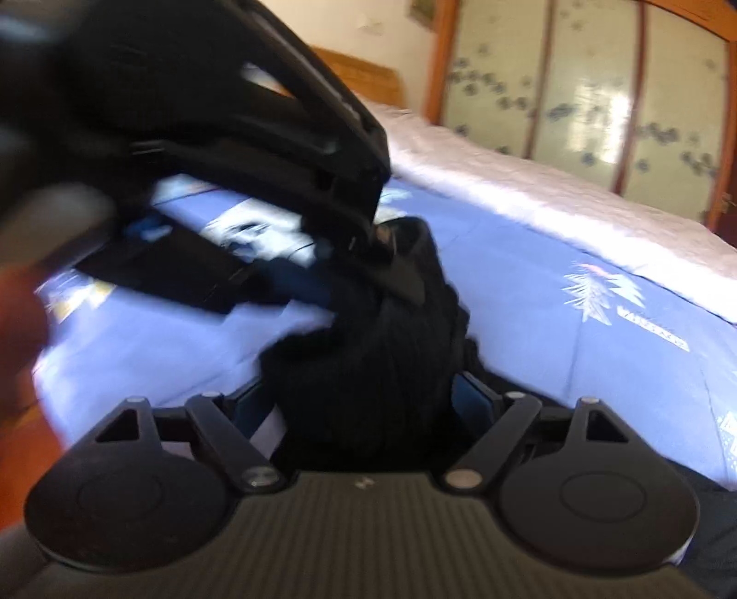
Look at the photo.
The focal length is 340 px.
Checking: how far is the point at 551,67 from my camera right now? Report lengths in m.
1.463m
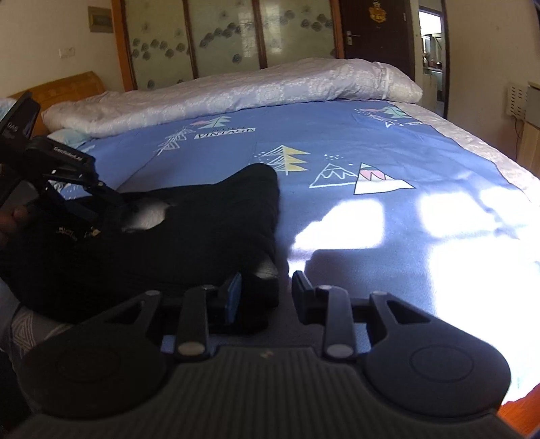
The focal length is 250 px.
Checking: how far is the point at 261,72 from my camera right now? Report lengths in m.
1.124m
